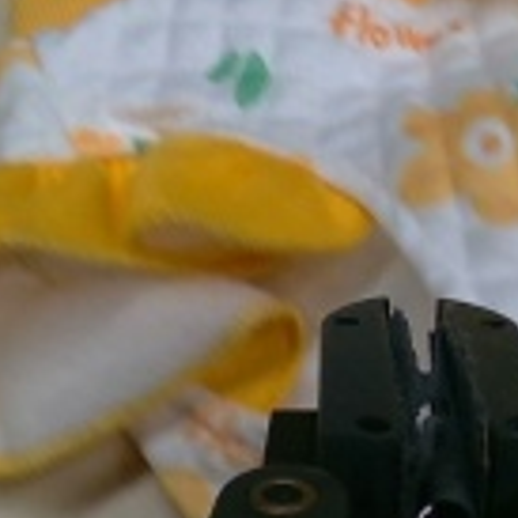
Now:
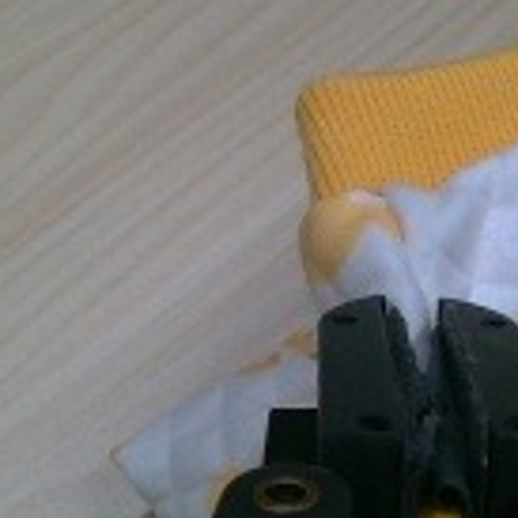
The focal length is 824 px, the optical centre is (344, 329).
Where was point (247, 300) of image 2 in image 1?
hidden
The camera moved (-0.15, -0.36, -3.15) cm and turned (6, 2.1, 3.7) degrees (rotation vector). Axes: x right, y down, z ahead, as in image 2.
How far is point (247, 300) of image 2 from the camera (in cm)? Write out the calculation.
Match in image 1: hidden, so can't triangulate
Depth ~ 20.7 cm
